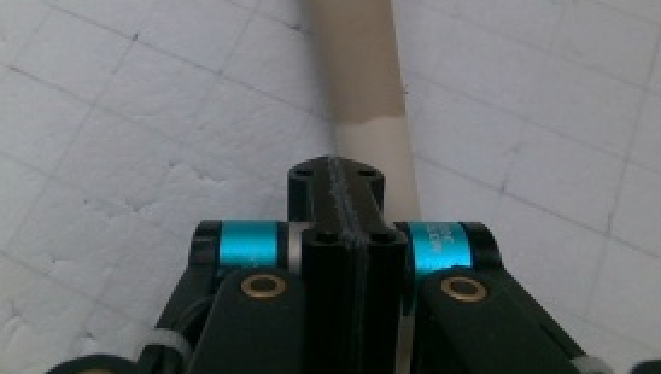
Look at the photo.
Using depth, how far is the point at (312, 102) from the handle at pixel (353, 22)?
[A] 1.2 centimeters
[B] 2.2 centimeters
B
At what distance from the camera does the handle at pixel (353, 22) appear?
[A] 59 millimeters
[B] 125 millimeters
B
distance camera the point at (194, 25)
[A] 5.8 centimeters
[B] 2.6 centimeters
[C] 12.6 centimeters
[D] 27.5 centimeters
C
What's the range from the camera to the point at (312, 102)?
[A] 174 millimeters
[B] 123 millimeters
B
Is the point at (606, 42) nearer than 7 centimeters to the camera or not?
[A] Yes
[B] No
B
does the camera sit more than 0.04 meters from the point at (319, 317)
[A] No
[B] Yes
B
